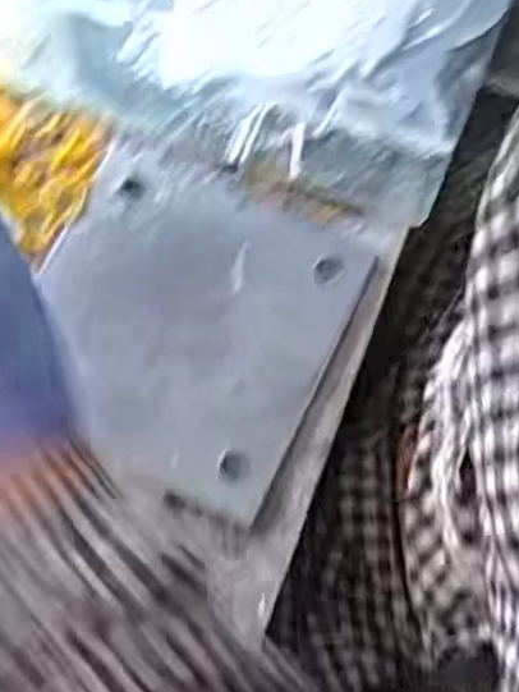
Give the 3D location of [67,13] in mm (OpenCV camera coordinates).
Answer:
(-136, -233, 597)

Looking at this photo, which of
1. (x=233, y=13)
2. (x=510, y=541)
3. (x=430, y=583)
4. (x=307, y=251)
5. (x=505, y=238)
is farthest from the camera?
(x=233, y=13)

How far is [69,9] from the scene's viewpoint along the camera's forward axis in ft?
1.962

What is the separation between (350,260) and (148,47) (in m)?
0.208

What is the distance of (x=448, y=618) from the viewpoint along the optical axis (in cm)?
47.3

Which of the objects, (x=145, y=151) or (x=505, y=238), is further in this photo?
(x=145, y=151)

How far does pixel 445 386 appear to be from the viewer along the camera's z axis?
1.636ft

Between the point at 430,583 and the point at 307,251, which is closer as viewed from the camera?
the point at 430,583

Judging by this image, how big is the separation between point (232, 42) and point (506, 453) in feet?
1.345

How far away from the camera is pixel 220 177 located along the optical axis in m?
0.550

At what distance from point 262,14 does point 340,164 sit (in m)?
0.131

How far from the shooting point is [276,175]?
1.798 ft

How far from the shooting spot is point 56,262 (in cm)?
52.6

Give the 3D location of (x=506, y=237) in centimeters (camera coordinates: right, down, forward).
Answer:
(8.9, -3.9, 30.3)

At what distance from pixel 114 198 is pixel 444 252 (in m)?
0.239

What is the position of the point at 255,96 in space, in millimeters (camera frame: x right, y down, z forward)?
(-3, -165, 564)

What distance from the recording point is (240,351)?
50.5 centimetres

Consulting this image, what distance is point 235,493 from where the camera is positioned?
481 millimetres

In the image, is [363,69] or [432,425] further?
[363,69]

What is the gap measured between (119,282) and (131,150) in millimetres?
103

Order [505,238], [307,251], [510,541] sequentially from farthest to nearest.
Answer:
[307,251] → [505,238] → [510,541]

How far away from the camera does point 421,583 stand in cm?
47.8

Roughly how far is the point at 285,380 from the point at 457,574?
150mm
